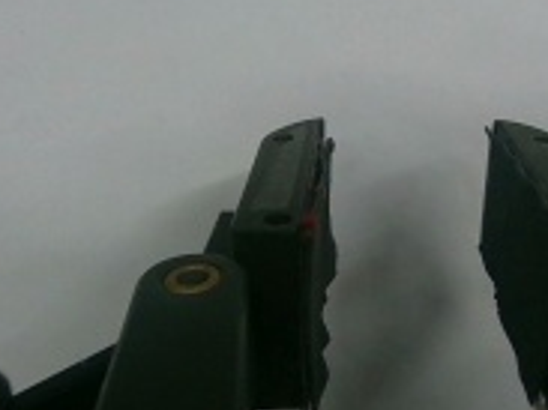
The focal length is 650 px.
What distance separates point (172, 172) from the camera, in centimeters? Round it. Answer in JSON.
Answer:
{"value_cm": 13}
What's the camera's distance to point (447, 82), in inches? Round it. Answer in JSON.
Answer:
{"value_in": 5}
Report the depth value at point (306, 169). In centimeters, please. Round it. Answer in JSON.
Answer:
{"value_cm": 9}
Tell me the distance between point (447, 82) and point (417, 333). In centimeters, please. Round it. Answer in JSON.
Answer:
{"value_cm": 5}
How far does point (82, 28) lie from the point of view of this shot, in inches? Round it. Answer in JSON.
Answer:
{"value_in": 6}
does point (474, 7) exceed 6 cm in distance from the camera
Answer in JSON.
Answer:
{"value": true}
